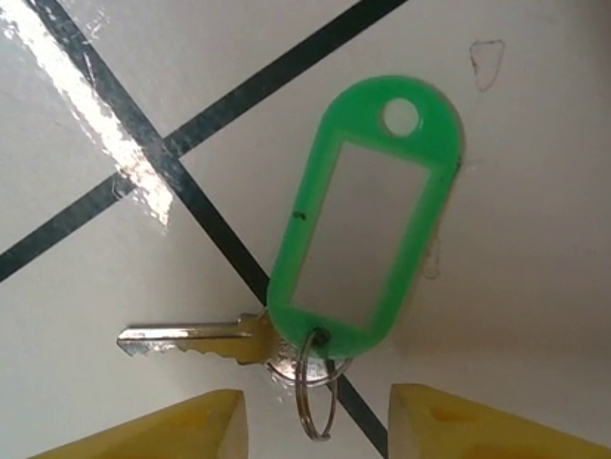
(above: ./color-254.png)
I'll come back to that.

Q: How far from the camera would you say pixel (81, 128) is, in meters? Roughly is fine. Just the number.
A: 0.09
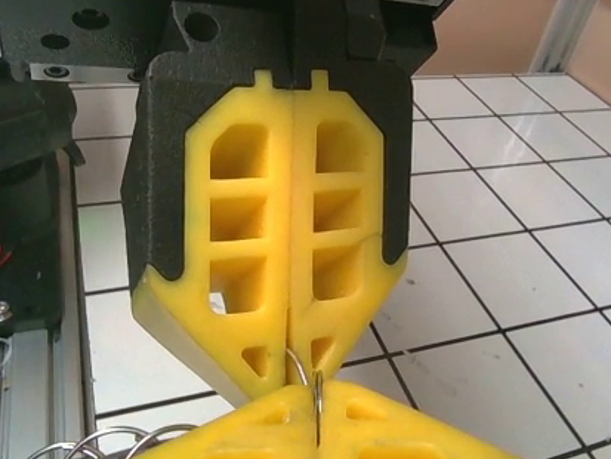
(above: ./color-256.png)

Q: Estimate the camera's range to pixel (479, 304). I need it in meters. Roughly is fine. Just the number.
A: 0.47
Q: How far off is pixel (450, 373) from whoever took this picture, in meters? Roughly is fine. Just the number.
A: 0.42
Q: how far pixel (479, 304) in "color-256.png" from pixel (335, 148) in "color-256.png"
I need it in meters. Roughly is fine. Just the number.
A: 0.39
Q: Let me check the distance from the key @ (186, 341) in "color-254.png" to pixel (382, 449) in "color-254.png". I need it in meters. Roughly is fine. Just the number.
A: 0.04
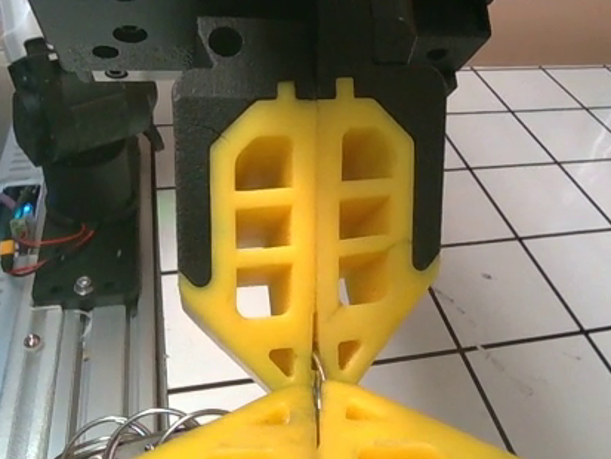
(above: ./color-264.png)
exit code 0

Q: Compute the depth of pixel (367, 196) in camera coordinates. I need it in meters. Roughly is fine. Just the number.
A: 0.11
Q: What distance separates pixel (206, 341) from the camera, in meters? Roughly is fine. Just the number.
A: 0.39
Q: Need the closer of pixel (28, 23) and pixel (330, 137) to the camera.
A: pixel (330, 137)
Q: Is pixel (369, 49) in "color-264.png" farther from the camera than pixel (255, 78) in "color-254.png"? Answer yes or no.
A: yes
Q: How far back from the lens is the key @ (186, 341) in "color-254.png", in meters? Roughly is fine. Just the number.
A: 0.11
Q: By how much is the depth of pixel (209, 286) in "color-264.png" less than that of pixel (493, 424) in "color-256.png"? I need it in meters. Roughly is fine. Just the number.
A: 0.28
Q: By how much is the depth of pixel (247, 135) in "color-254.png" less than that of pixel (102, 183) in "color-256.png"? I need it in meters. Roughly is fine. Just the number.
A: 0.42
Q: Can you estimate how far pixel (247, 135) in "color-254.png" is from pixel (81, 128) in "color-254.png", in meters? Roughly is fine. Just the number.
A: 0.03
